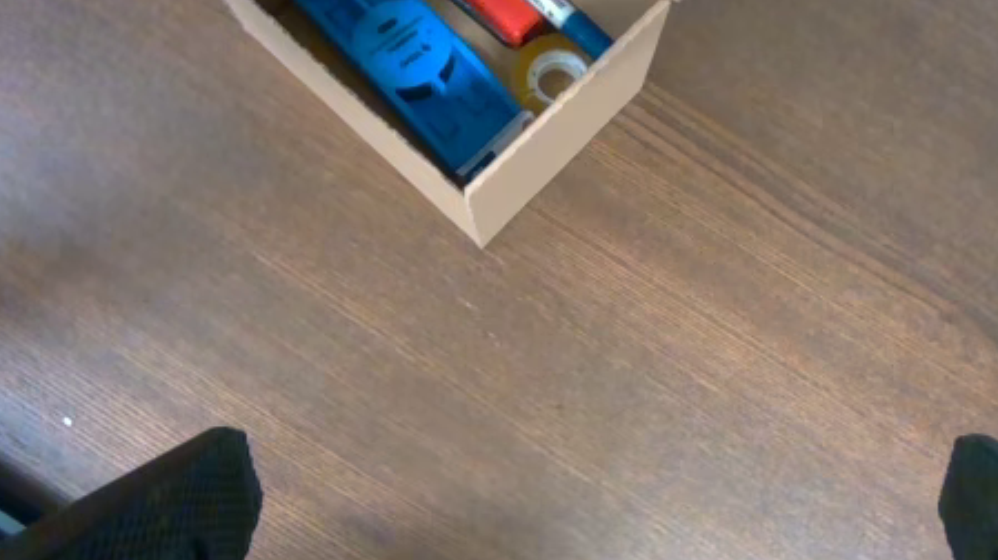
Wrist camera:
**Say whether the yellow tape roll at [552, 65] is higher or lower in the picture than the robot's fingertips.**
higher

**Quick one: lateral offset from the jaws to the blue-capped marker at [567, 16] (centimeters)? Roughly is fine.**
2 cm left

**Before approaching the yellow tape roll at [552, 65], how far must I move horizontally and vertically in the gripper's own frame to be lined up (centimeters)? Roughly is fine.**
3 cm left and 3 cm down

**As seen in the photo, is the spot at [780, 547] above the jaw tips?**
no

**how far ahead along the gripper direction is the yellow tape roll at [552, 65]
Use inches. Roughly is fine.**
about 13 in

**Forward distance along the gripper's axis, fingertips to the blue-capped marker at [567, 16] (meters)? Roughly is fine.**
about 0.33 m

